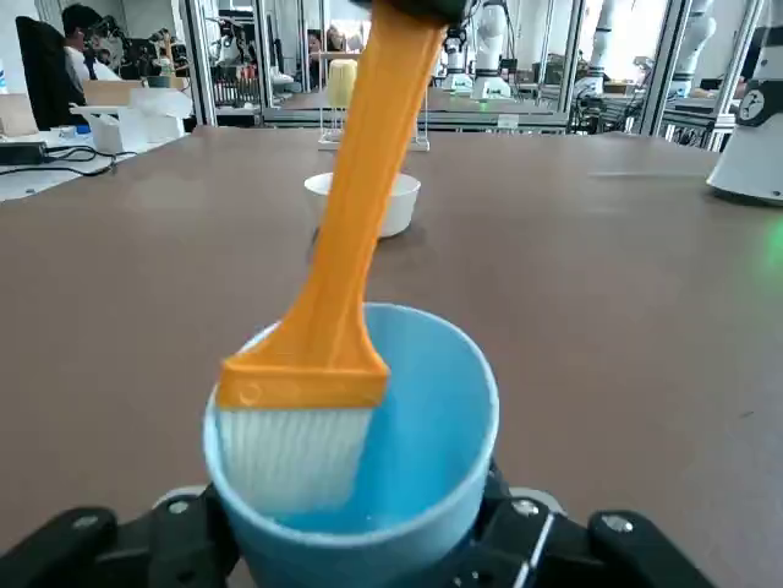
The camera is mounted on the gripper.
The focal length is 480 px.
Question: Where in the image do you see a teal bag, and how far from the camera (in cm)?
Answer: No teal bag in view.

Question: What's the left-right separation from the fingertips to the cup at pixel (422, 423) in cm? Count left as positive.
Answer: -1.7

